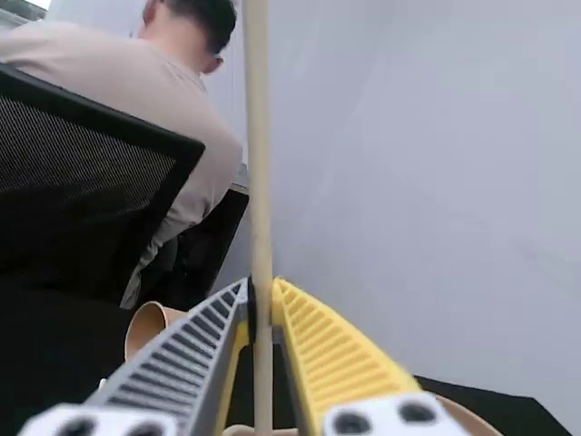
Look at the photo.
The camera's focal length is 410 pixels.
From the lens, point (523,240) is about 764mm away.
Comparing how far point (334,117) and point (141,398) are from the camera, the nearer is point (141,398).
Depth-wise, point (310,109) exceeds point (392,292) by 471mm.
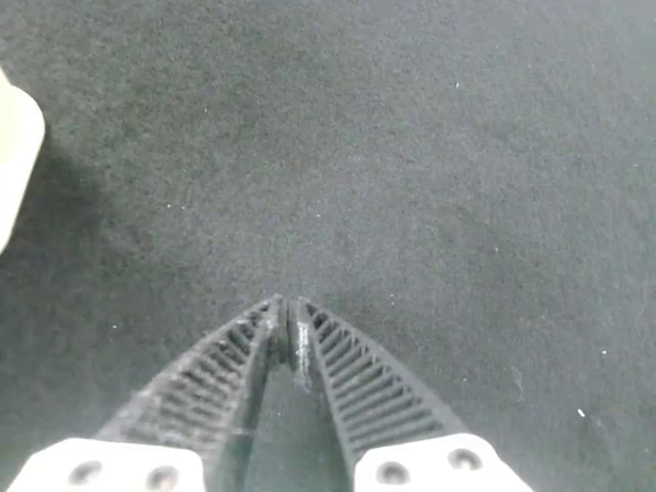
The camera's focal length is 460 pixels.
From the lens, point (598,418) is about 184mm away.
